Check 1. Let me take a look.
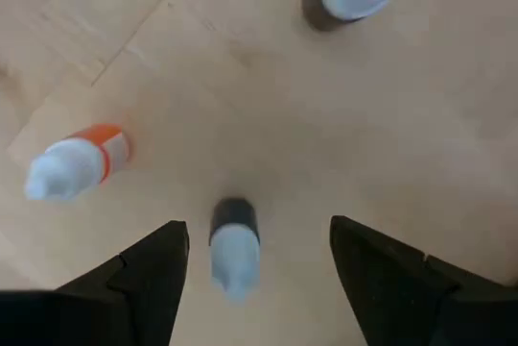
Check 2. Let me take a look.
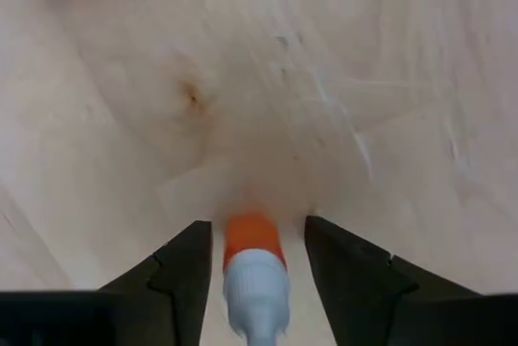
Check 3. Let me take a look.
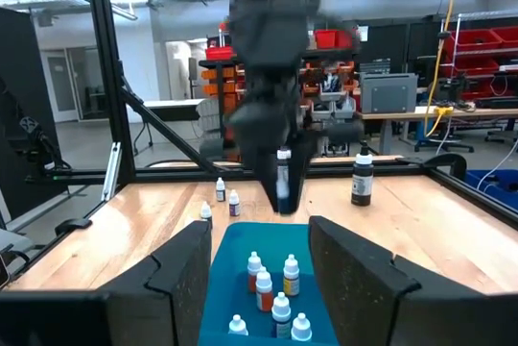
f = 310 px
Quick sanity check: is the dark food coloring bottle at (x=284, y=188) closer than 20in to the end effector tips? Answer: Yes
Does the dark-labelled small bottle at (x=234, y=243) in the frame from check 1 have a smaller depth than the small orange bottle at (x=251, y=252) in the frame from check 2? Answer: No
